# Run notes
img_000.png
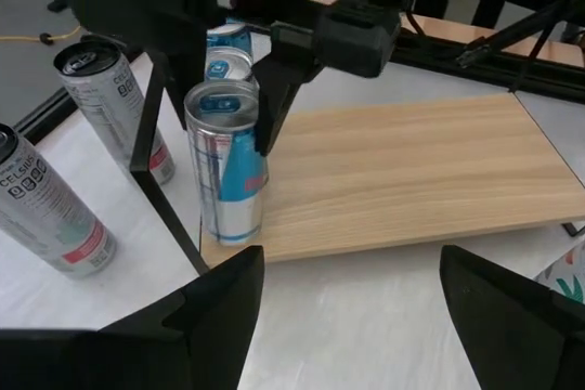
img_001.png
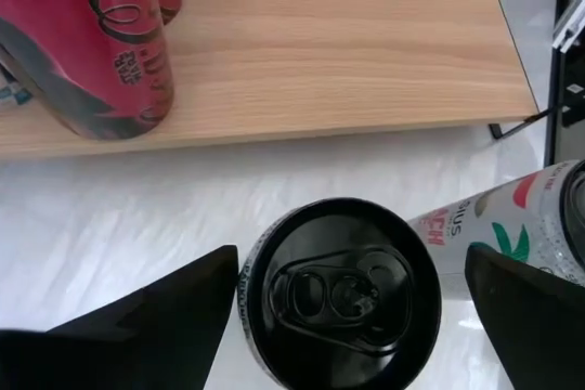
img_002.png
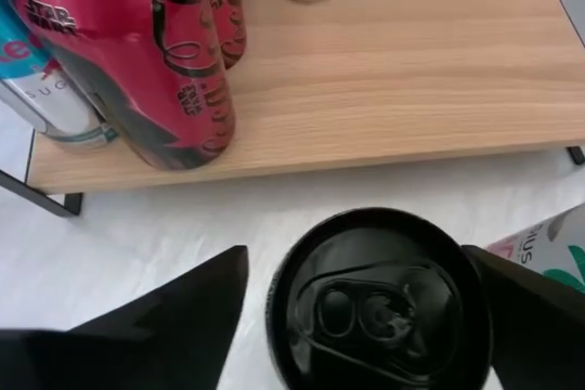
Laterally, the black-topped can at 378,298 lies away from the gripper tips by 5 mm right.
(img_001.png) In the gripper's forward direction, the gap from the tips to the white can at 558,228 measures 14 mm.
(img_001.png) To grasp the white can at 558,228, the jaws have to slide right.
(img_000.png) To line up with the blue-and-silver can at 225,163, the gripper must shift left.
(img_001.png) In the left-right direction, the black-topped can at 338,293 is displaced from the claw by 4 mm left.
